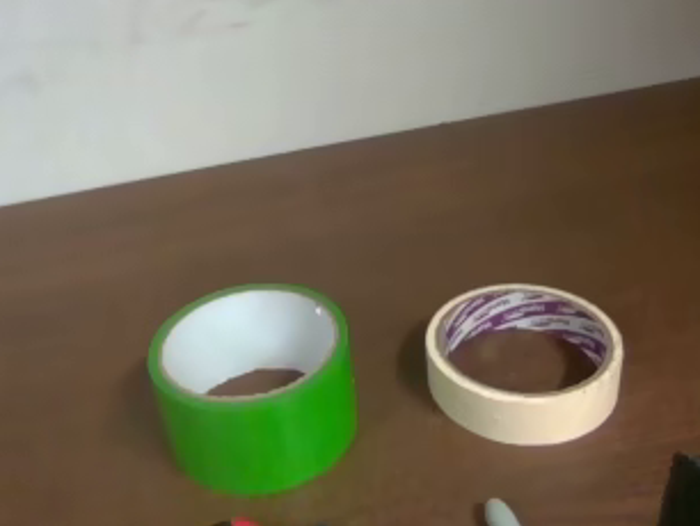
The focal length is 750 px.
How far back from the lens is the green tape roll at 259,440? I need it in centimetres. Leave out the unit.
30.4
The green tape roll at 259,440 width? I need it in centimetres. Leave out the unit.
8.2
